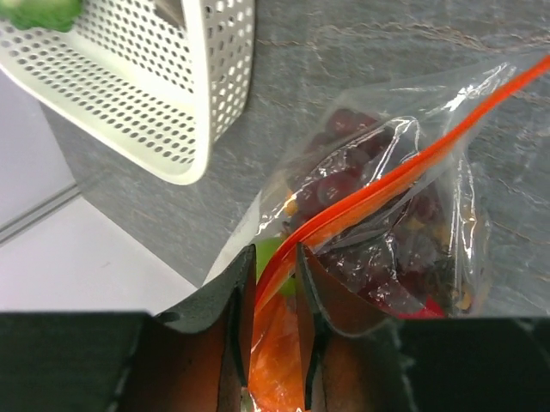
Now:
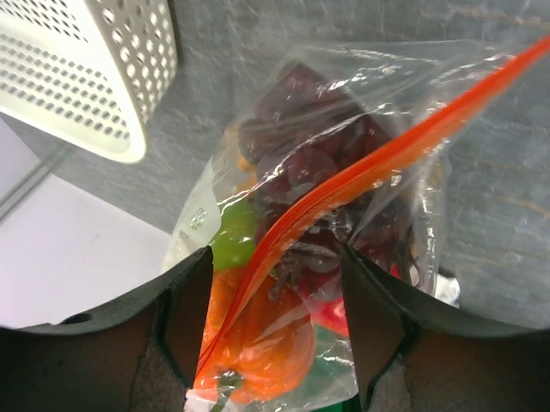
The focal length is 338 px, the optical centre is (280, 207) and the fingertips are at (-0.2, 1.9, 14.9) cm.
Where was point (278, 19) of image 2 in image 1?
[347, 80]
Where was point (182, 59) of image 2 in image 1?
[248, 105]
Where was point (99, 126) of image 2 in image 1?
[160, 150]
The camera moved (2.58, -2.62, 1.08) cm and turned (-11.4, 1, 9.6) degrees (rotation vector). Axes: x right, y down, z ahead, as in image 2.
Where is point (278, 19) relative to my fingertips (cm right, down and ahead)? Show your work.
Same point in image 1: (347, 80)
Lens distortion: small
Without the rotation = (347, 80) rotated by (11.4, -1, -9.6) degrees = (317, -14)
Disparity in x = 317 − 278 = 39 px
Pixels from centre = 317 − 280 = 37 px
Depth = (focal length × move right − pixels from centre × move ahead) ÷ disparity = (338 × 2.58 − 37 × 1.08) ÷ 39 = (872.04 − 39.96) ÷ 39 = 832.08 ÷ 39 = 21.3 cm
Right of the camera ≈ -0.1 cm
Down from the camera ≈ -12.0 cm
From the fingertips = (right, down, depth) − fingertips = (-0.1, -12.0, 21.3) − (-0.2, 1.9, 14.9) = (0.1, -13.9, 6.4) cm
Would the fingertips close on that exact spot? no
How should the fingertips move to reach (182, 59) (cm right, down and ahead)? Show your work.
Same point in image 1: (248, 105)
Lens distortion: small
Without the rotation = (248, 105) rotated by (11.4, -1, -9.6) degrees = (215, 34)
Disparity in x = 215 − 182 = 33 px
Pixels from centre = 215 − 280 = -65 px
Depth = (focal length × move right − pixels from centre × move ahead) ÷ disparity = (338 × 2.58 − (-65) × 1.08) ÷ 33 = (872.04 − (-70.2)) ÷ 33 = 942.24 ÷ 33 = 28.6 cm
Right of the camera = (x − centre x) × depth ÷ focal length = (182 − 280) × 28.6 ÷ 338 = -8.3 cm
Down from the camera = (y − centre y) × depth ÷ focal length = (59 − 207) × 28.6 ÷ 338 = -12.5 cm
From the fingertips = (right, down, depth) − fingertips = (-8.3, -12.5, 28.6) − (-0.2, 1.9, 14.9) = (-8.1, -14.4, 13.7) cm
Would the fingertips close on that exact spot? no
